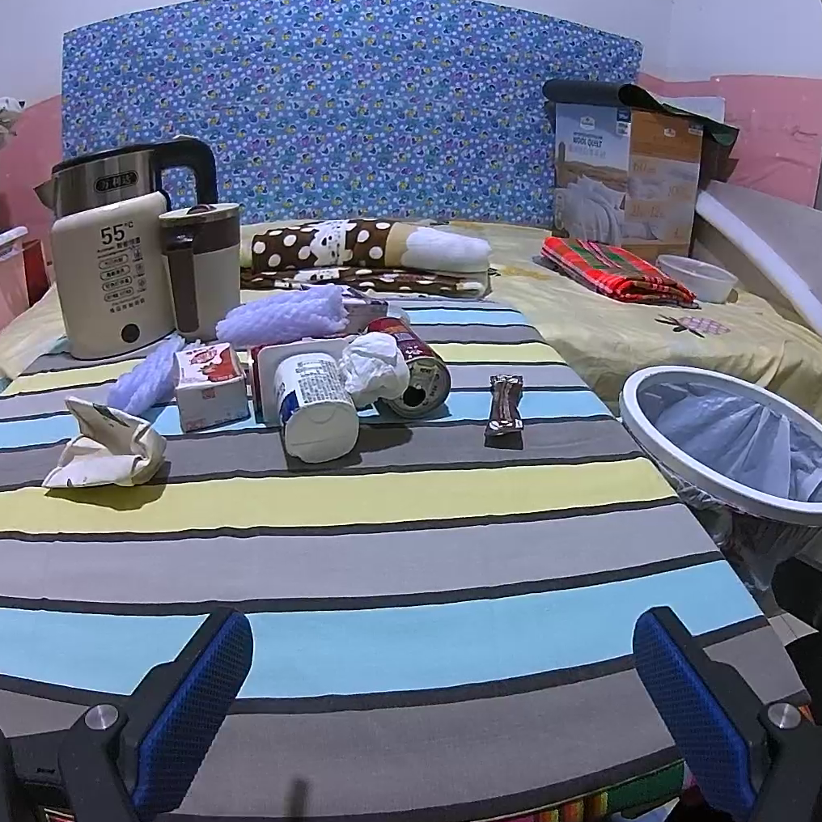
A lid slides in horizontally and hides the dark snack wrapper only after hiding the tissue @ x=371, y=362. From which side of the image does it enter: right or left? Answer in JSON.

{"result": "left"}

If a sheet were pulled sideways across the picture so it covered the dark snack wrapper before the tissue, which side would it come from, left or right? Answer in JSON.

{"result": "right"}

